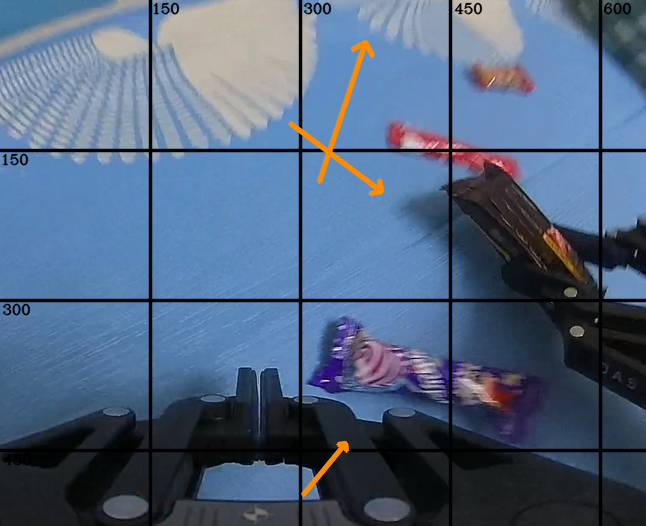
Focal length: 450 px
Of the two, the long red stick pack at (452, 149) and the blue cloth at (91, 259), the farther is the long red stick pack.
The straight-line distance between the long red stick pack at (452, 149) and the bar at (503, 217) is 9.2cm.
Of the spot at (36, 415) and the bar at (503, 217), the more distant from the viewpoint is the bar at (503, 217).
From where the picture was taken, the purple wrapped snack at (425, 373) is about 19.4cm away.
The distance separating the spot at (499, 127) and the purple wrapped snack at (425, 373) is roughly 21.7cm.
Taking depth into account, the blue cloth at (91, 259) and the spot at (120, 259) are 1.6cm apart.
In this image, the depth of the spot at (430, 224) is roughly 25.3cm.
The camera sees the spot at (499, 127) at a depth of 31.6cm.
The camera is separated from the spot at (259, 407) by 11.3cm.
